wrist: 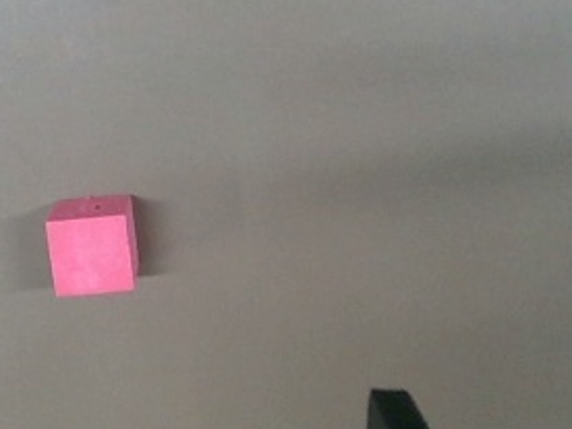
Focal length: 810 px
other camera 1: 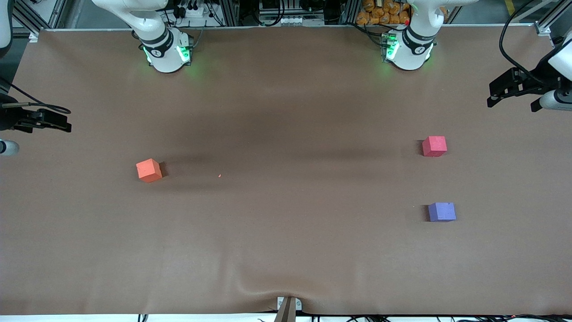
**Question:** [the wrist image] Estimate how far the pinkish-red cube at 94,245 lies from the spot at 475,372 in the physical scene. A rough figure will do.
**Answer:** 13 inches

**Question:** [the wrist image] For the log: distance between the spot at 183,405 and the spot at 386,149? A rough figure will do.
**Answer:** 11 inches

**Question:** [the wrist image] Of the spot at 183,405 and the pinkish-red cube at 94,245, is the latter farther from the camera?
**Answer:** no

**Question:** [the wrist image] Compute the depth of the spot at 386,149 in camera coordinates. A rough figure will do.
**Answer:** 26 inches

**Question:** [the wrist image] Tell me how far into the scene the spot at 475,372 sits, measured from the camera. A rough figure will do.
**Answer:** 28 inches

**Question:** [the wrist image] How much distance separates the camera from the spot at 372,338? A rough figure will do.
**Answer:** 27 inches

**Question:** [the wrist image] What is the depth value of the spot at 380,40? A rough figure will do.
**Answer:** 25 inches

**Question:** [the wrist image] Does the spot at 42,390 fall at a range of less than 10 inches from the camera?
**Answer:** no

